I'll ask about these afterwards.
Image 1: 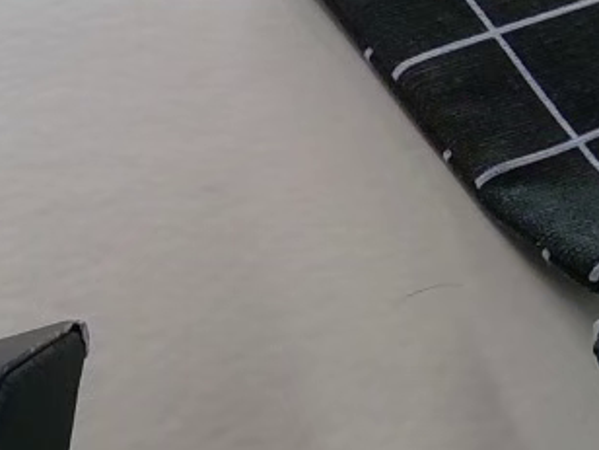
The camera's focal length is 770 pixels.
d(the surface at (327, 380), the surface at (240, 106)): 68mm
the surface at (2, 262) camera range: 140mm
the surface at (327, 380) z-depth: 147mm
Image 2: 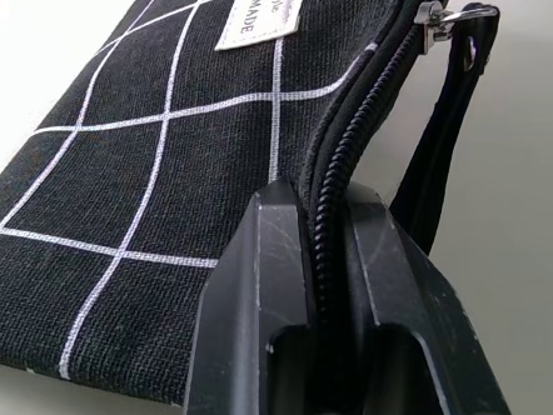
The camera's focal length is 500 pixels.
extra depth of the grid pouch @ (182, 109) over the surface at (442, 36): 25mm
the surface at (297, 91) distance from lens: 115mm
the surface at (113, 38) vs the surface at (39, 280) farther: the surface at (113, 38)
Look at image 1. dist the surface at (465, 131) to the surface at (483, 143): 5mm
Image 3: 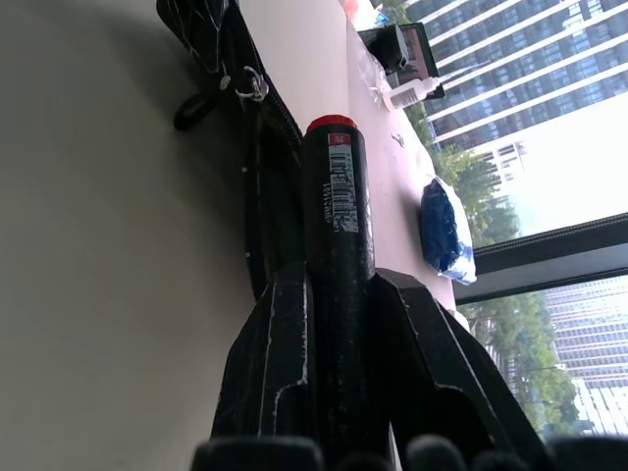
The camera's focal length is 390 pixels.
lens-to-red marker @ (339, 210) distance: 97mm
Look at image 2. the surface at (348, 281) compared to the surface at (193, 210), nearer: the surface at (348, 281)
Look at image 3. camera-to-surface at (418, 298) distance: 75mm
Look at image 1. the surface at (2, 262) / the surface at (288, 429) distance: 61mm
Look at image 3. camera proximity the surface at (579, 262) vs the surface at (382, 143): the surface at (382, 143)
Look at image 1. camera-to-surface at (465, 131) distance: 186mm
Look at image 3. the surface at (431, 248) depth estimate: 522mm
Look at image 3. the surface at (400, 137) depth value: 671mm
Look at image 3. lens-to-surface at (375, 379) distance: 75mm
